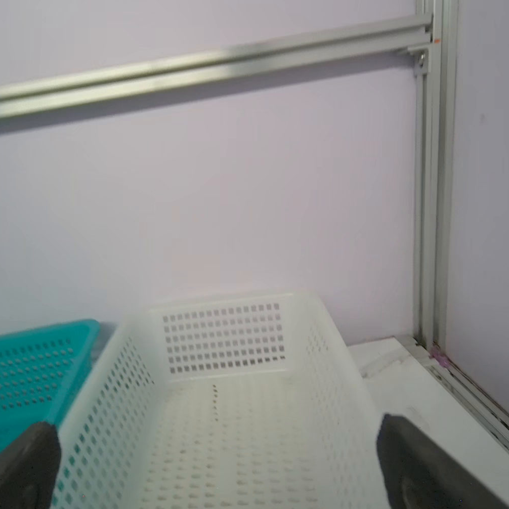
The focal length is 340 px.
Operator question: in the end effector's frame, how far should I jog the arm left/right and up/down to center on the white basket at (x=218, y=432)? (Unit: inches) right 0.3 and down 11.0
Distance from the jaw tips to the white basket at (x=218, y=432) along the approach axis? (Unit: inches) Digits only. 7.8
